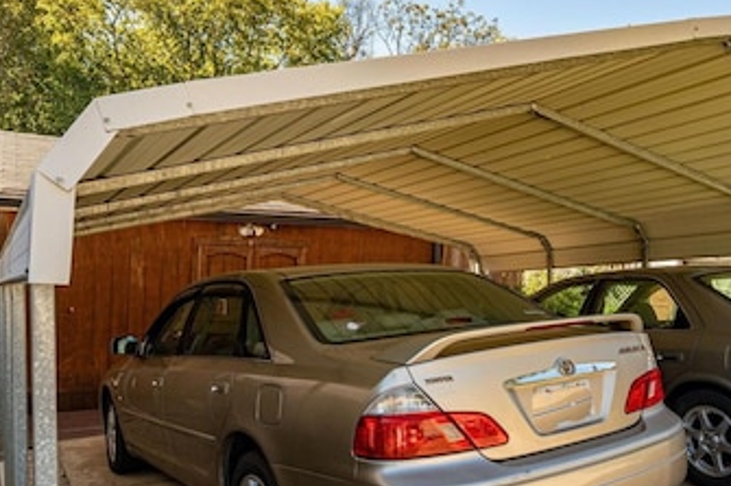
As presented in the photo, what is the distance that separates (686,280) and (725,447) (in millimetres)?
1183

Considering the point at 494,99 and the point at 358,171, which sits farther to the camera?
the point at 358,171

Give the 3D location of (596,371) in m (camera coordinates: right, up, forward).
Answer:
(1.03, -0.58, 3.10)

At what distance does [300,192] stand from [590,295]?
135 inches

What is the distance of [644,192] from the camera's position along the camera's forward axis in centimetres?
673

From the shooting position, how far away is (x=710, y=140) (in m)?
5.35

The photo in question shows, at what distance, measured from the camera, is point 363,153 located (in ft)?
17.6

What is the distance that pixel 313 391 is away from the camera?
304 cm

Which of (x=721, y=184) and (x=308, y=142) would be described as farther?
(x=721, y=184)

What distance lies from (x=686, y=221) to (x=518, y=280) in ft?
23.4

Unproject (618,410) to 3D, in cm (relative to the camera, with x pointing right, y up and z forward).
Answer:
(115, -77, 316)

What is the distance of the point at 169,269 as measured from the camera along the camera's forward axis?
9.47 m

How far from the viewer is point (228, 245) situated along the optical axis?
984 centimetres

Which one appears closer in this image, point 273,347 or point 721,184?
point 273,347

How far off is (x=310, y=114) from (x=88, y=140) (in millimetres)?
1266

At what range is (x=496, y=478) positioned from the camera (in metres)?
2.67

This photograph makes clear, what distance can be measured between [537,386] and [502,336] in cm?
26

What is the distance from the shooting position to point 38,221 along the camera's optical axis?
6.72 ft

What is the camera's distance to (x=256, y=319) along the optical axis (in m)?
3.81

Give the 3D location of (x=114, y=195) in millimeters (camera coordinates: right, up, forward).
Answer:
(-1430, 274, 3976)

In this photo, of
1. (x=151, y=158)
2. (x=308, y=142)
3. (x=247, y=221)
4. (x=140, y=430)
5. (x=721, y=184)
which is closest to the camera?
(x=151, y=158)

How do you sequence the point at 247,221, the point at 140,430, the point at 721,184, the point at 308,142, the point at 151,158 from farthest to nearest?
the point at 247,221 → the point at 721,184 → the point at 140,430 → the point at 308,142 → the point at 151,158

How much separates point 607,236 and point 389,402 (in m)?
6.09
